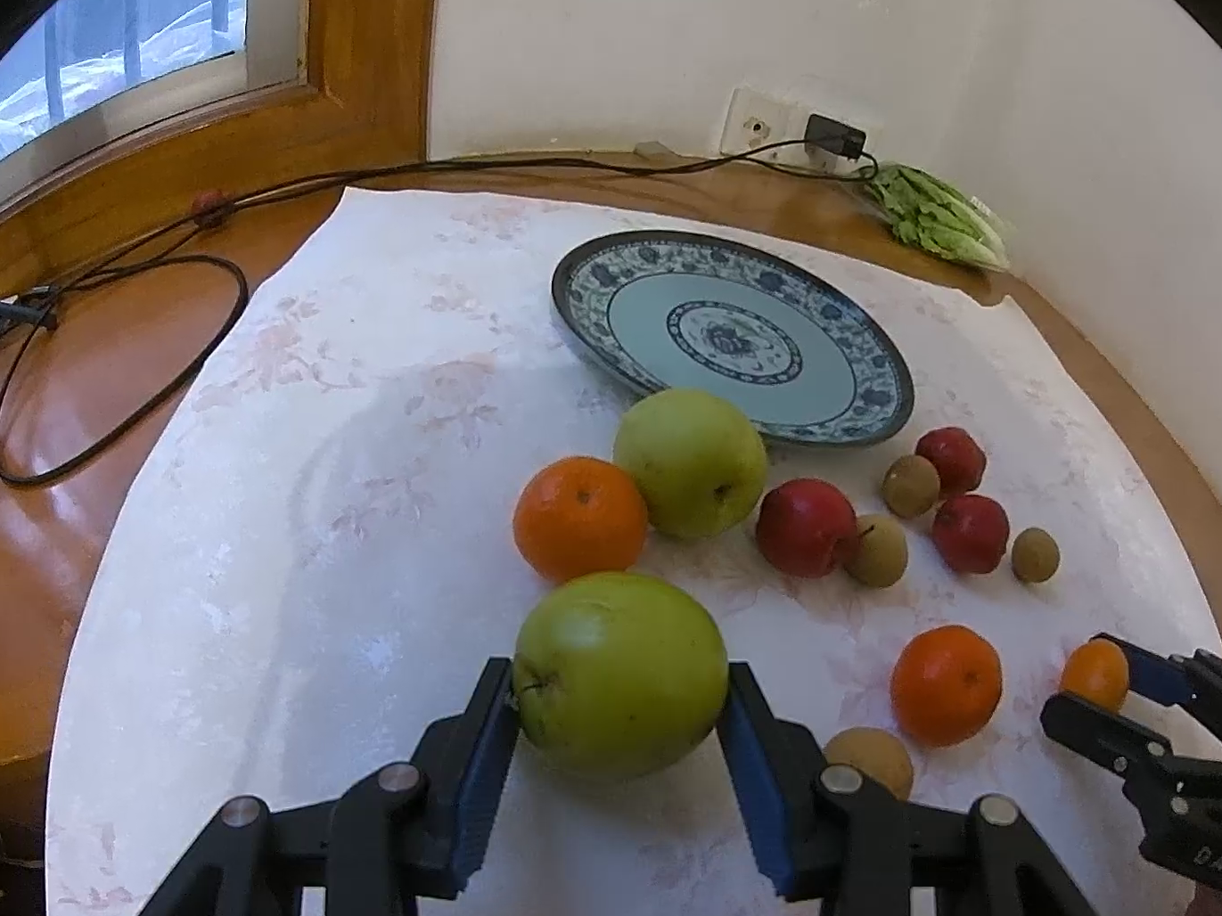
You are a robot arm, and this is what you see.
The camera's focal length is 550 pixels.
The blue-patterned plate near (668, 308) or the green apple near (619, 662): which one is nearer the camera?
The green apple.
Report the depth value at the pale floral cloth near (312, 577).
5.5 in.
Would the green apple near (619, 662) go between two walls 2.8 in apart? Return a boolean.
True
